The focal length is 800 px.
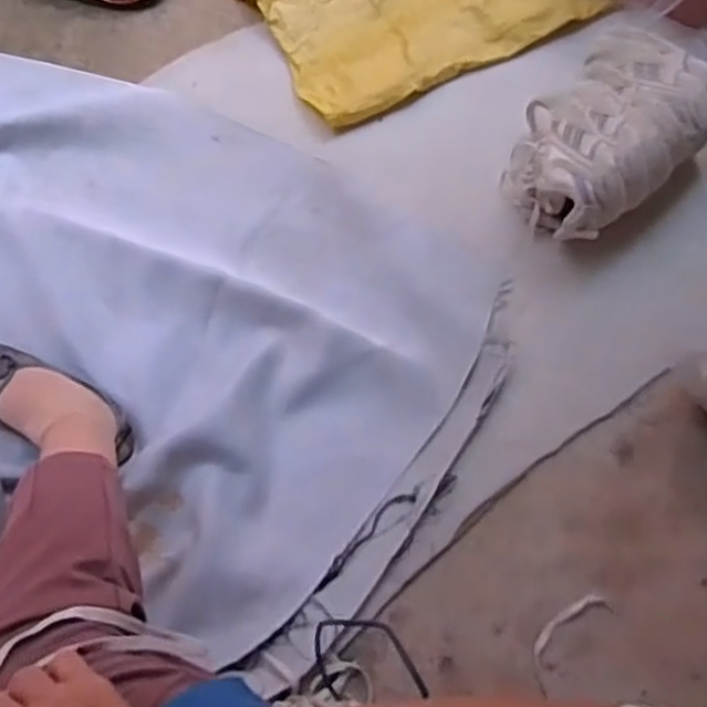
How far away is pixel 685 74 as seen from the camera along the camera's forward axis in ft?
3.504

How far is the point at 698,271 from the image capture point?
1.121 m

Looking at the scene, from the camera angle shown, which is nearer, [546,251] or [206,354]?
[206,354]

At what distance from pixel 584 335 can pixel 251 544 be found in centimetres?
50.2

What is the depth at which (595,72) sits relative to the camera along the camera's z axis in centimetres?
113.7

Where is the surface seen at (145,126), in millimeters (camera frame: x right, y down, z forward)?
(-298, -328, 1107)

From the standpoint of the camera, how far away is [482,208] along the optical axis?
3.570 feet

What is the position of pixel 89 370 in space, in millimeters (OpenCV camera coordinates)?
(-316, 16, 952)

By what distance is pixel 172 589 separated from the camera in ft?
2.857

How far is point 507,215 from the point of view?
1092mm

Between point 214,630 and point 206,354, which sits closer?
point 214,630

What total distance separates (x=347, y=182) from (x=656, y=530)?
58.2cm

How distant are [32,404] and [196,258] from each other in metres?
0.275

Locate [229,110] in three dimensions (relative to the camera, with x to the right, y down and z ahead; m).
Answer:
(-0.185, -0.366, 1.153)

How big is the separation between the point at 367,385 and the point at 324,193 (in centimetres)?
28.3

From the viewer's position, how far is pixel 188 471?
35.63 inches

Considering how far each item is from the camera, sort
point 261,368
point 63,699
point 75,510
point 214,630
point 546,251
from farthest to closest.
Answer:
point 546,251 → point 261,368 → point 214,630 → point 75,510 → point 63,699

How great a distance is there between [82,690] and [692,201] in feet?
3.412

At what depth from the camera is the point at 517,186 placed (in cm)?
110.2

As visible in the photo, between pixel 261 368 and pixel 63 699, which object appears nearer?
pixel 63 699

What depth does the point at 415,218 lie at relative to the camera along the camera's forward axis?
1.057 metres

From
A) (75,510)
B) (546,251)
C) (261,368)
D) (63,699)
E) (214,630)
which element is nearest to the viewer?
(63,699)

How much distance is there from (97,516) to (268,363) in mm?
348
